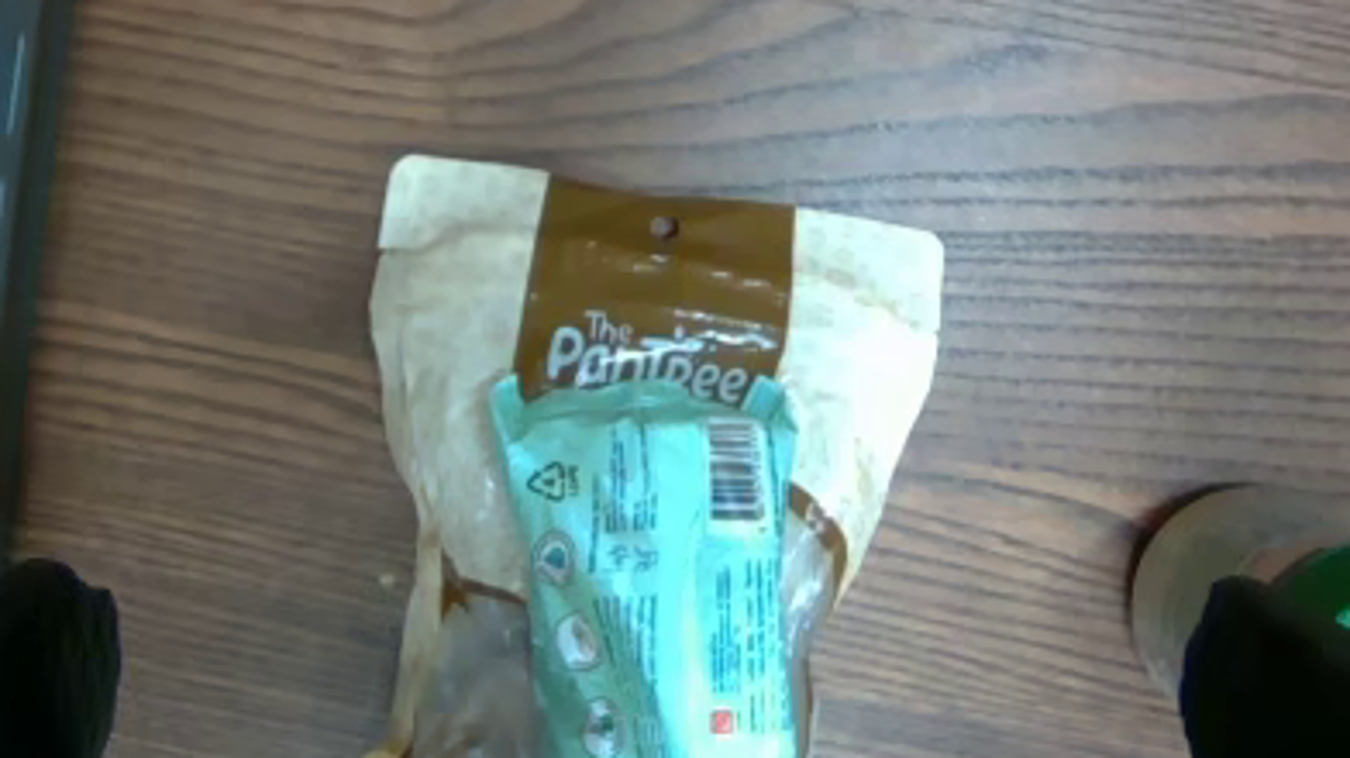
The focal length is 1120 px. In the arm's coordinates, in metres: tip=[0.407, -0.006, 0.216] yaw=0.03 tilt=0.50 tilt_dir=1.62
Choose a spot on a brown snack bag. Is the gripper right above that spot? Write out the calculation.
Brown snack bag: at (569, 284)
Going straight down, the gripper lands at: (638, 400)
Gap right in the picture ≈ -0.018 m
Gap up in the picture ≈ 0.029 m
Picture right, in the arm's axes = (cos(yaw), sin(yaw)) = (cos(0.03), sin(0.03)) = (1.000, 0.030)
Picture up, in the arm's axes = (-sin(yaw), cos(yaw)) = (-0.030, 1.000)
Move = gap right × picture right + gap up × picture up = -0.018 × (1.000, 0.030) + 0.029 × (-0.030, 1.000) = (-0.019, 0.028) m
Goal = tip + move = (0.407, -0.006) + (-0.019, 0.028) = (0.388, 0.022) m
Distance to move = √((-0.019)² + 0.028²) = 0.034 m
Lined up (within 0.02 m)? 0.034 ≥ 0.02, so no
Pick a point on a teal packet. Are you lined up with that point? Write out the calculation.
Teal packet: at (645, 466)
Going straight down, the gripper lands at: (638, 400)
Gap right in the picture ≈ 0.002 m
Gap up in the picture ≈ -0.014 m
Picture right, in the arm's axes = (cos(yaw), sin(yaw)) = (cos(0.03), sin(0.03)) = (1.000, 0.030)
Picture up, in the arm's axes = (-sin(yaw), cos(yaw)) = (-0.030, 1.000)
Move = gap right × picture right + gap up × picture up = 0.002 × (1.000, 0.030) + (-0.014) × (-0.030, 1.000) = (0.002, -0.014) m
Goal = tip + move = (0.407, -0.006) + (0.002, -0.014) = (0.409, -0.020) m
Distance to move = √(0.002² + (-0.014)²) = 0.014 m
Lined up (within 0.02 m)? 0.014 < 0.02, so yes
